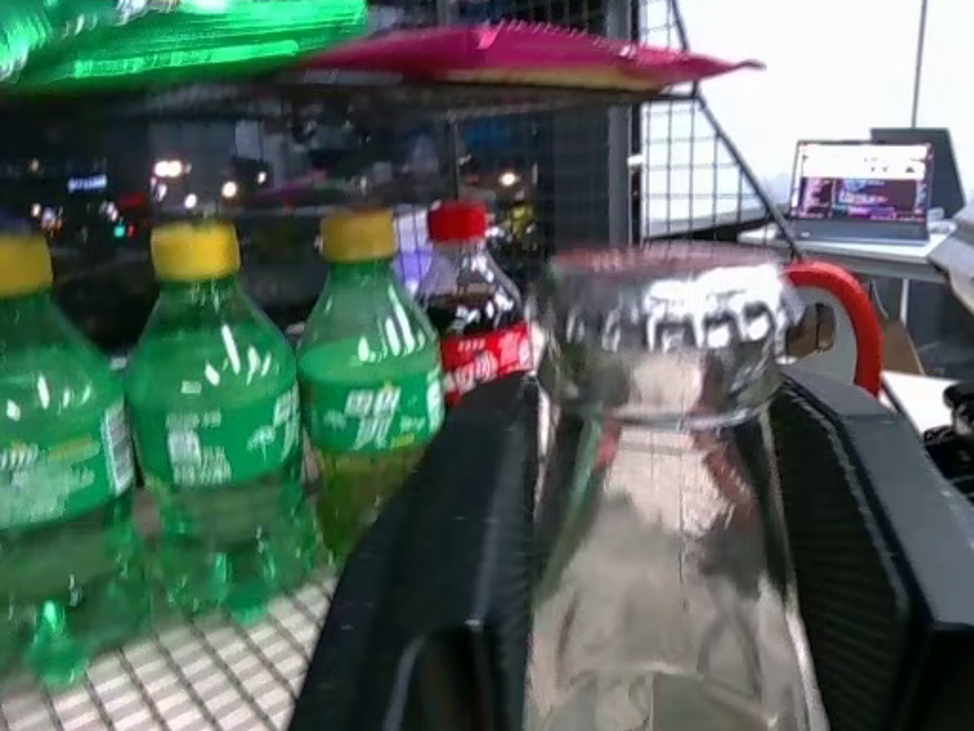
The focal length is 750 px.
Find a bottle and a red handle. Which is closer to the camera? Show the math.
Bottle: pixel (63, 595), depth ≈ 26.3 cm
Red handle: pixel (815, 274), depth ≈ 21.2 cm
Compare the depths: 21.2 < 26.3
Closer to the camera: red handle
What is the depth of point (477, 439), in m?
0.080
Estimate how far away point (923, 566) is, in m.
0.059
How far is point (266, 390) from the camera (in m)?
0.291
